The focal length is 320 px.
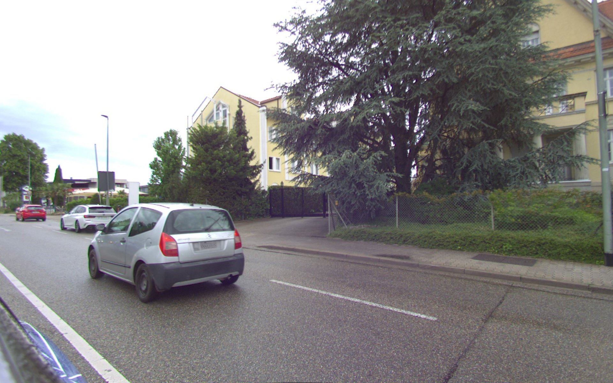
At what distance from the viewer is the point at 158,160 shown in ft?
151

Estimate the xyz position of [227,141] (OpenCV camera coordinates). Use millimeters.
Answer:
(-4439, -2828, 19093)

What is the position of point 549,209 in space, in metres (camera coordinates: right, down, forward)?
(6.85, 0.53, 8.81)

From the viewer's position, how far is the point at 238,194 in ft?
65.9

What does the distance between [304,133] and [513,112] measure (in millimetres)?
7141

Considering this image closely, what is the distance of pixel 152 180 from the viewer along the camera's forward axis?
44899 mm

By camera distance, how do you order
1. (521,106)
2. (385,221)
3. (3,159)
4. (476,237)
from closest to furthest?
1. (476,237)
2. (521,106)
3. (385,221)
4. (3,159)

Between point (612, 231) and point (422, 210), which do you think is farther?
point (422, 210)

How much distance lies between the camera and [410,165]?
14.9 meters

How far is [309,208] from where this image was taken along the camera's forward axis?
977 inches

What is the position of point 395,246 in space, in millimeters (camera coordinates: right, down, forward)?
(2968, 1732, 10074)

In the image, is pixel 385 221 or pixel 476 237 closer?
pixel 476 237

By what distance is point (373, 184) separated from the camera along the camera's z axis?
10795 millimetres

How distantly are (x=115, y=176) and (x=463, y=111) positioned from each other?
87.5 feet

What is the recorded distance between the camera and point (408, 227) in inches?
422

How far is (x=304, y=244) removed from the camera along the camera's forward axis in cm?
1120

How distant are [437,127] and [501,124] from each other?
2.59m

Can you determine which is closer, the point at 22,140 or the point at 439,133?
the point at 439,133

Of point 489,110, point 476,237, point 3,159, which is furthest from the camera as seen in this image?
point 3,159

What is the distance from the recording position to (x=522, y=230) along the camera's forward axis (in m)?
9.21

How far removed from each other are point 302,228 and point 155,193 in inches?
1403

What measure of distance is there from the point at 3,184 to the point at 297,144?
3568 inches

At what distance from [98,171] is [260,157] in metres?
15.7
